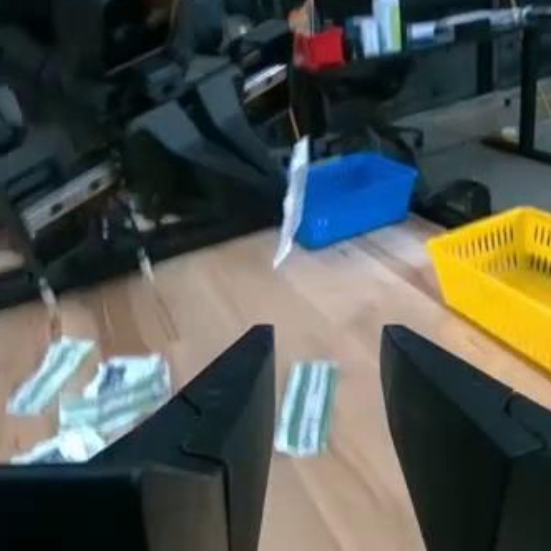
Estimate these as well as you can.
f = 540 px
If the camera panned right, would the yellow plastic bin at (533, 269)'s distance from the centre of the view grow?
no
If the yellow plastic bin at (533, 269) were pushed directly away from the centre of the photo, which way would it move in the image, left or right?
right
